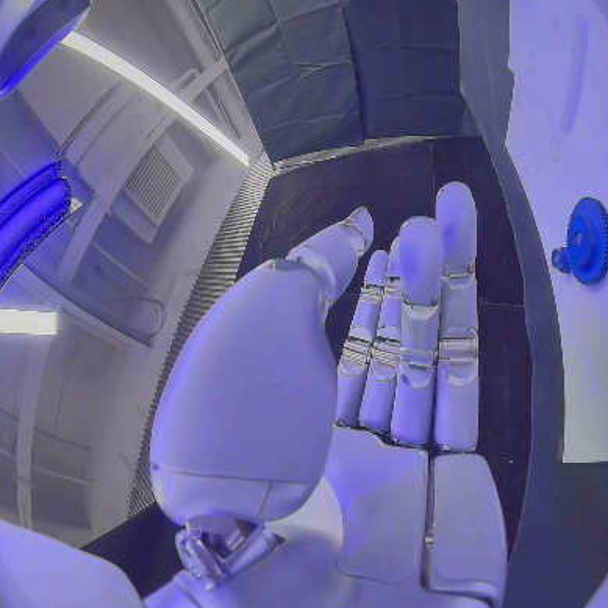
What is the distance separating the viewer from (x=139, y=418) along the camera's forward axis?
1.064 metres

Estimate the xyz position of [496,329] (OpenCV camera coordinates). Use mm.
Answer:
(682, 73, 562)

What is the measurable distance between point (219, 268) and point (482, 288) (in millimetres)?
1360

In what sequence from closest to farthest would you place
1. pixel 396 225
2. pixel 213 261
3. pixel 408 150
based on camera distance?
pixel 396 225
pixel 408 150
pixel 213 261

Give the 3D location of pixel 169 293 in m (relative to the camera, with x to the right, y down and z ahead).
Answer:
(-0.946, -0.061, 1.330)

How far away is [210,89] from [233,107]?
1.184 ft

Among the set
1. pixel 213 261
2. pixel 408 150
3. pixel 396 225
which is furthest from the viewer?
pixel 213 261

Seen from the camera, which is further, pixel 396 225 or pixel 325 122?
pixel 325 122

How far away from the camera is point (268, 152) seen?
1.402 metres

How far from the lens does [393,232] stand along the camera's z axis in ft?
2.774

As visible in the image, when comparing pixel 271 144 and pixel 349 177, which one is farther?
pixel 271 144

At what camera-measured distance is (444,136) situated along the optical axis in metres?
0.976

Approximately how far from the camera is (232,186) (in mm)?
1860

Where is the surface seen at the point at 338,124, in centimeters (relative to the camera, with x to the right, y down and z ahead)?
(20.4, -90.5, 114.0)

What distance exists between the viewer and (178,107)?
1.079 m

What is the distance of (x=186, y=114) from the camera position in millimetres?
1156

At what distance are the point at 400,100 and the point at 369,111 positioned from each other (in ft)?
0.654

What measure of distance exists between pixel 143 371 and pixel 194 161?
5.096ft

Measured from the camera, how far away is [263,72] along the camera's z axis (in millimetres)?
968

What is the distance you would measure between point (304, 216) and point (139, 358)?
4.388ft

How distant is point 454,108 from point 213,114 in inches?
96.29

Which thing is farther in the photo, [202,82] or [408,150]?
[202,82]

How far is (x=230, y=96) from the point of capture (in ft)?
7.054
